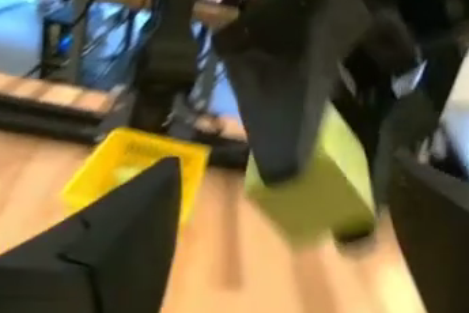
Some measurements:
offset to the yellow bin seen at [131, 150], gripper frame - 14.3 cm to the left, 17.9 cm down and 37.5 cm forward.
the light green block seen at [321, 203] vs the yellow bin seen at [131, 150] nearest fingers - The light green block.
